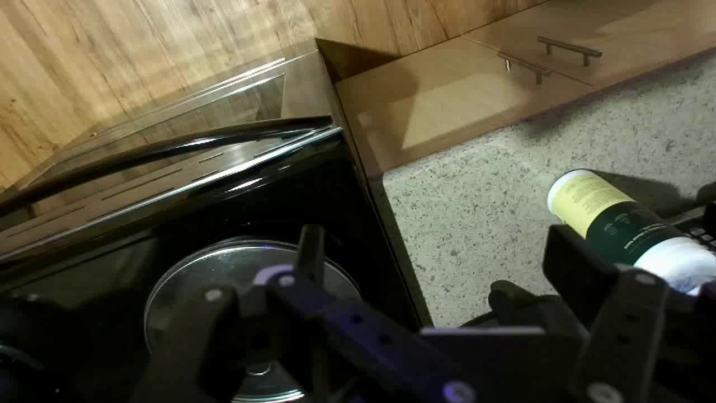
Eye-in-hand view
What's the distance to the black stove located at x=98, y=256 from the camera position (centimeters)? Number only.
53.7

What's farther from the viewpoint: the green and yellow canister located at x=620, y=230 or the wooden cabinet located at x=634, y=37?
wooden cabinet

